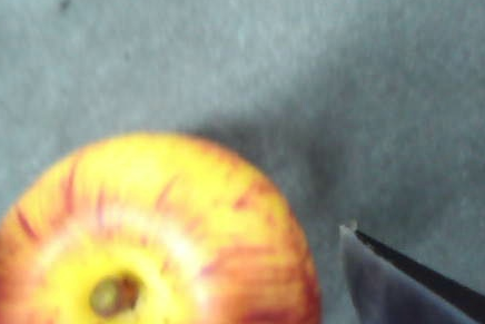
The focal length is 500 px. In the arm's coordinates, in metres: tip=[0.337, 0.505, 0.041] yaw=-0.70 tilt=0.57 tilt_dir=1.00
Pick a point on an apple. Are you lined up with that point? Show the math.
Apple: at (146, 273)
Going straight down, the gripper lands at: (175, 241)
Offset right in the picture ≈ -0.002 m
Offset up in the picture ≈ -0.006 m
Picture right, in the arm's axes = (cos(yaw), sin(yaw)) = (cos(-0.70), sin(-0.70)) = (0.765, -0.644)
Picture up, in the arm's axes = (-sin(yaw), cos(yaw)) = (0.644, 0.765)
Move = offset right × picture right + offset up × picture up = -0.002 × (0.765, -0.644) + (-0.006) × (0.644, 0.765) = (-0.005, -0.003) m
Target = tip + move = (0.337, 0.505) + (-0.005, -0.003) = (0.332, 0.502) m
Length of the move = √((-0.005)² + (-0.003)²) = 0.006 m
Lined up (within 0.02 m)? 0.006 < 0.02, so yes
